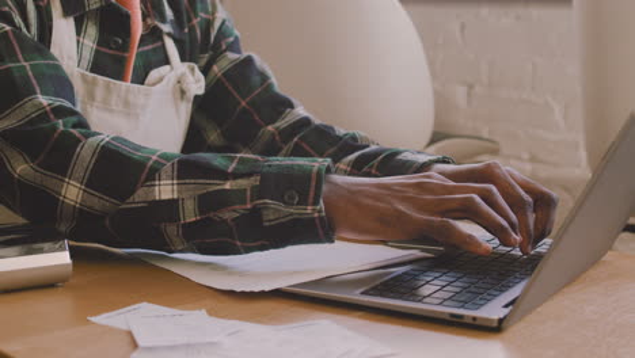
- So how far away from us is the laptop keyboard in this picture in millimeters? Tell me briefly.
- Seen from the camera, the laptop keyboard lies at a depth of 1122 millimeters.
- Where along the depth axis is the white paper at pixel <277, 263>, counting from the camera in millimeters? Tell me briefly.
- The white paper at pixel <277, 263> has a depth from the camera of 1198 millimeters.
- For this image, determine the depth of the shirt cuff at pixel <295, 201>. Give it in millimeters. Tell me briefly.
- Measured from the camera, the shirt cuff at pixel <295, 201> is 1151 millimeters away.
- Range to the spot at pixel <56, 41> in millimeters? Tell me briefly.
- Seen from the camera, the spot at pixel <56, 41> lies at a depth of 1345 millimeters.
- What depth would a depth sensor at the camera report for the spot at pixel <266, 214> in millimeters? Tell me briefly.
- In this image, the depth of the spot at pixel <266, 214> is roughly 1162 millimeters.
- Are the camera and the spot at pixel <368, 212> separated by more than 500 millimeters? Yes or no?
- yes
